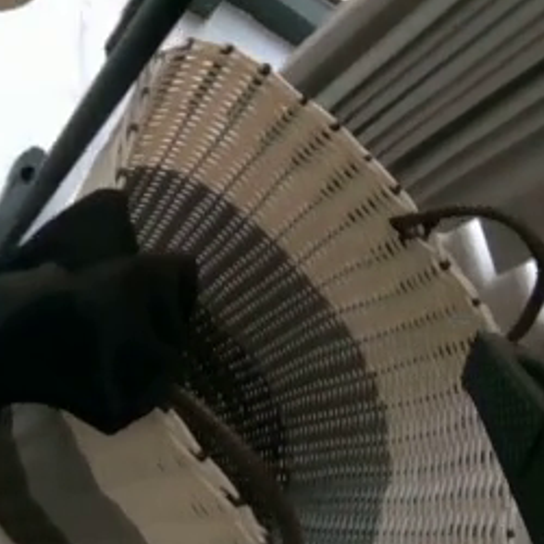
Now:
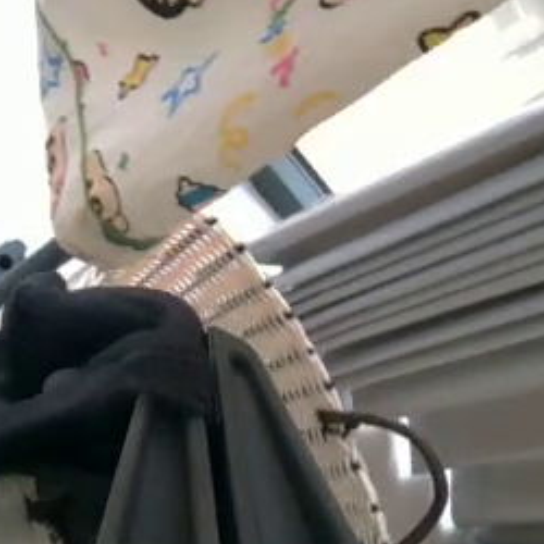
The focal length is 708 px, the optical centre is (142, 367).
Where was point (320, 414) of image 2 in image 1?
[394, 223]
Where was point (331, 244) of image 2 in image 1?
[354, 55]
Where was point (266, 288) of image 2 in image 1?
[304, 104]
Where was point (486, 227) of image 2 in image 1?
out of view
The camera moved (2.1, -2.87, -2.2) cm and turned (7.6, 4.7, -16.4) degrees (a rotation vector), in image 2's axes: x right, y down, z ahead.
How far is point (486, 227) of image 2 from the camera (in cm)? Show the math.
Match in image 1: out of view, so can't triangulate
Depth by eye ≈ 103.6 cm
